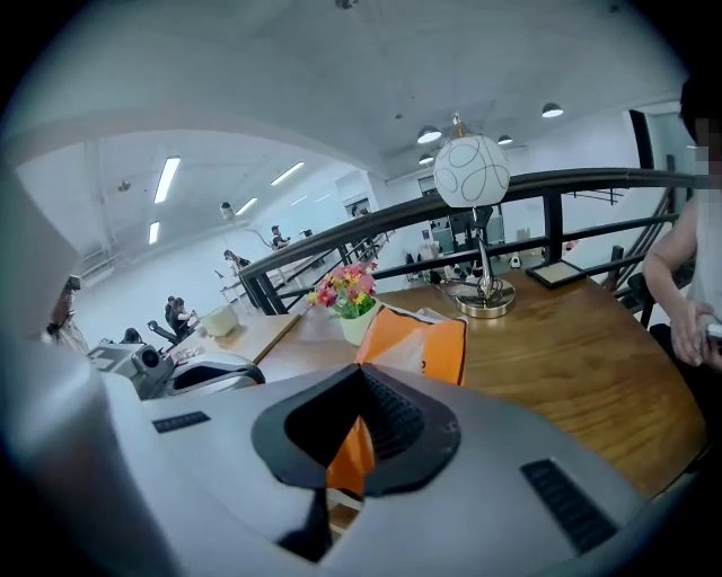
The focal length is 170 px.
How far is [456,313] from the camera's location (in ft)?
1.244

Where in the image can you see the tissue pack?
(425, 344)

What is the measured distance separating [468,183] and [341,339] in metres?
0.451

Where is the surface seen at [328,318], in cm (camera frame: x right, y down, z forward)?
(-11.5, 12.5, 59.5)

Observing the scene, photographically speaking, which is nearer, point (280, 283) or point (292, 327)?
point (292, 327)

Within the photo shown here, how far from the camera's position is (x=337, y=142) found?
7.223ft

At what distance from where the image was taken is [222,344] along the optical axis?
2.121ft

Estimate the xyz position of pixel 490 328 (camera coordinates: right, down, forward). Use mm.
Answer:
(268, 94, 299)

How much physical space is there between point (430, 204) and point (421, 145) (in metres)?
5.850

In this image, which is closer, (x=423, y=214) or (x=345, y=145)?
(x=423, y=214)

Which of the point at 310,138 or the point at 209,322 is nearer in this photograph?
the point at 209,322

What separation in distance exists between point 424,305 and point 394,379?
40.0 cm

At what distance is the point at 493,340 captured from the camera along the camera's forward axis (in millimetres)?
270

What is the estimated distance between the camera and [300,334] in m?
0.558

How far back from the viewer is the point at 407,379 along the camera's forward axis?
0.089m

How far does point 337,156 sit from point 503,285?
3.082 m

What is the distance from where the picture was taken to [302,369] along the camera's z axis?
15.56 inches

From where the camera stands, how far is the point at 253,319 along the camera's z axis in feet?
2.667
